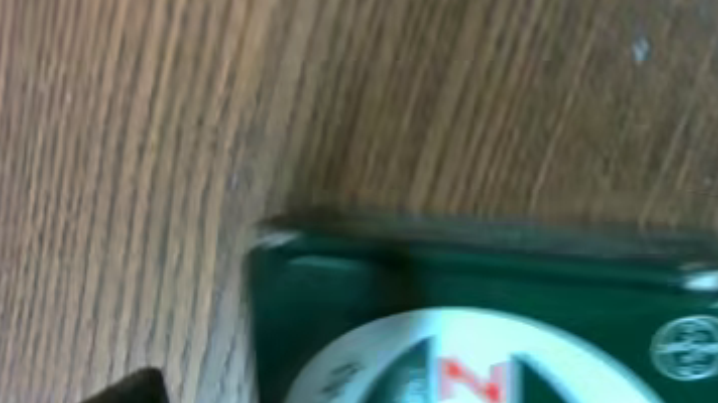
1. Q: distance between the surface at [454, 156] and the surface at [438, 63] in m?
0.015
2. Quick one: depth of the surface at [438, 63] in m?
0.101
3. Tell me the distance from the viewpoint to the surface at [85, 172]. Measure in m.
0.131
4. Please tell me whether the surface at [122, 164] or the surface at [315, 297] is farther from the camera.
surface at [122, 164]
